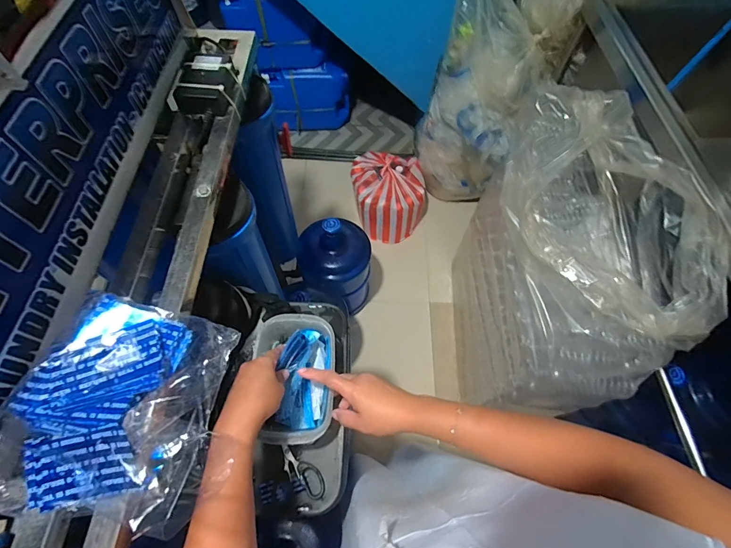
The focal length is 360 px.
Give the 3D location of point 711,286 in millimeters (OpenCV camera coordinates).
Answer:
(614, 23, 633)

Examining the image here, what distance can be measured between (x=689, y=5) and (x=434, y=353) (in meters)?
1.31

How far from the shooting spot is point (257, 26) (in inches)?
59.61

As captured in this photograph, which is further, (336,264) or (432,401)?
(336,264)

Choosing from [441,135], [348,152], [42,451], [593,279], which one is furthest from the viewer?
[348,152]

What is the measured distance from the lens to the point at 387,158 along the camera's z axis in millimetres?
1547

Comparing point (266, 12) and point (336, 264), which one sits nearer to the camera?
point (336, 264)

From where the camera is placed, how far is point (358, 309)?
4.862ft

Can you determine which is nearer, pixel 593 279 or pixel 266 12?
pixel 593 279

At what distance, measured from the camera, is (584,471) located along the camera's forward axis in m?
0.33

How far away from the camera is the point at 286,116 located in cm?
185.4

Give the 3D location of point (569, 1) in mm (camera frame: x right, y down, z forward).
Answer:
(589, -784, 1027)

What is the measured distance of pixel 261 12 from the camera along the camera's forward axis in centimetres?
147.2

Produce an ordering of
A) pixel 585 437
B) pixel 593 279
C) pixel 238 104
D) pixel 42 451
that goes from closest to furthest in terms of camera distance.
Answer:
pixel 42 451 → pixel 585 437 → pixel 238 104 → pixel 593 279

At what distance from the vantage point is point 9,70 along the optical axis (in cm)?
29.3

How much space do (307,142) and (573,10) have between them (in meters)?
1.31

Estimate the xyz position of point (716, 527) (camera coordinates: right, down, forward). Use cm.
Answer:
(24.3, 17.6, 24.7)

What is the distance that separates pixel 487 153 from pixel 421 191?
296 millimetres

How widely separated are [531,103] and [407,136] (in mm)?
1146

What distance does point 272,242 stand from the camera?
96.8 cm

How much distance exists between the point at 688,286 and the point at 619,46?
2.135ft

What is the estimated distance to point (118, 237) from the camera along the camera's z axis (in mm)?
461

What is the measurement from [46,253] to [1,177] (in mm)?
79
